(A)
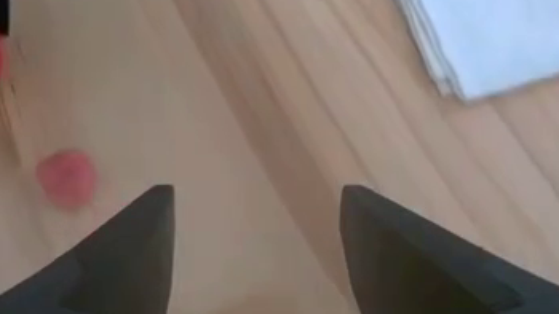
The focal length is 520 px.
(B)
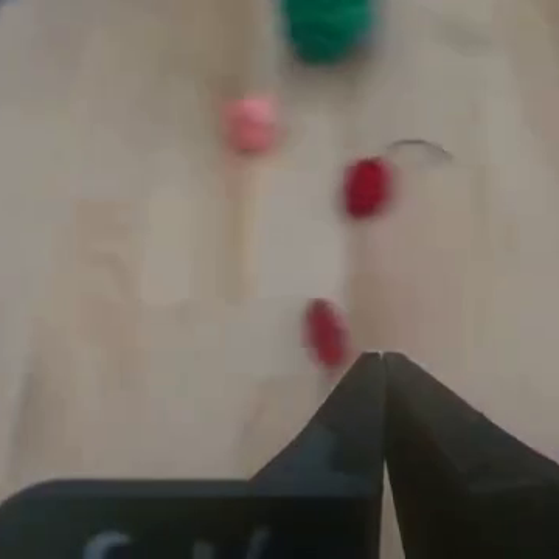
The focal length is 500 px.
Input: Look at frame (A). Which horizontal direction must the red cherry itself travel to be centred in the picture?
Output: right
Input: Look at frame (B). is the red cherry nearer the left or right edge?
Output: right
